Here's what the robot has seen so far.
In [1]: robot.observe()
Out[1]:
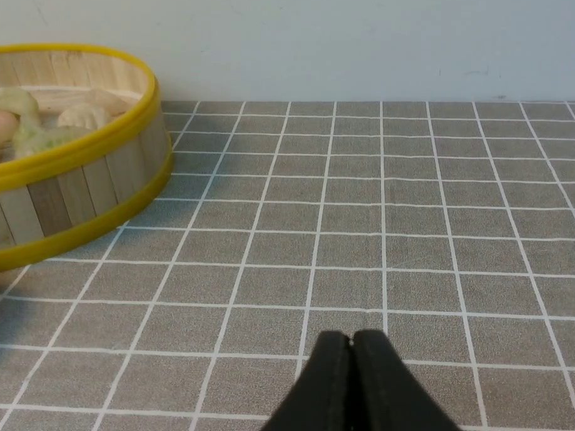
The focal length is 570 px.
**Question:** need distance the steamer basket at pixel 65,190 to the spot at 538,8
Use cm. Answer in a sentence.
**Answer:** It comes to 41.1 cm.

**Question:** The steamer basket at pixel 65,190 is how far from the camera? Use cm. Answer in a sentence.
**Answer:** That's 33.9 cm.

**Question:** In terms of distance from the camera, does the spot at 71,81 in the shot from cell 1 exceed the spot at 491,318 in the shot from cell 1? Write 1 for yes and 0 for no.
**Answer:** 1

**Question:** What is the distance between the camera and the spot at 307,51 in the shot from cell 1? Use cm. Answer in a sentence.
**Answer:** The camera is 52.3 cm from the spot at 307,51 in the shot from cell 1.

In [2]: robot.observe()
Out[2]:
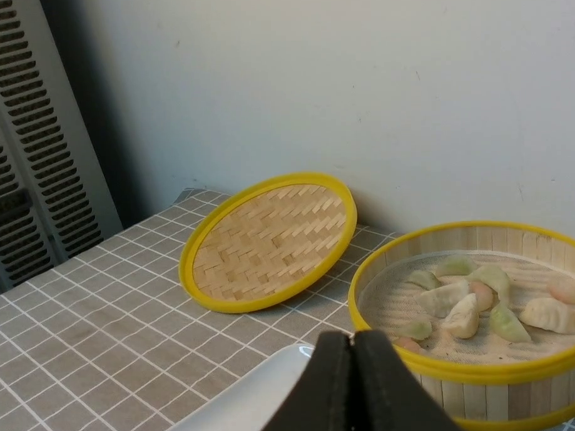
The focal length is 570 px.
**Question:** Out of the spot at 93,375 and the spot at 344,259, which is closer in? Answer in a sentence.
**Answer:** The spot at 93,375 is nearer the lens.

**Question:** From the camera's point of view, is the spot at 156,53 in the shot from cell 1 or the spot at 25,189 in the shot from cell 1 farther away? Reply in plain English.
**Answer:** The spot at 156,53 in the shot from cell 1, I'd say.

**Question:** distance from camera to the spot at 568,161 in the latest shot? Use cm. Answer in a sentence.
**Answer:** I'd say 56.4 cm.

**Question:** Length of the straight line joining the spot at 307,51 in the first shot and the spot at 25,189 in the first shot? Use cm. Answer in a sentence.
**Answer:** It comes to 29.1 cm.

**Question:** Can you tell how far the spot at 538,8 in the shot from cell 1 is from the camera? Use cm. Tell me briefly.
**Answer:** Close to 48.5 cm.

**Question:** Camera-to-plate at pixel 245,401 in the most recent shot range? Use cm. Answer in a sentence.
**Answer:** It's about 47.0 cm away.

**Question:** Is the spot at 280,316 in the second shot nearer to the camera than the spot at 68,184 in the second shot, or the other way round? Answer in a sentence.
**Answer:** The closer one is the spot at 280,316 in the second shot.

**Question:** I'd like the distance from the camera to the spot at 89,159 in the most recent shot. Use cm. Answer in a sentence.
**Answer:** It's about 119.7 cm away.

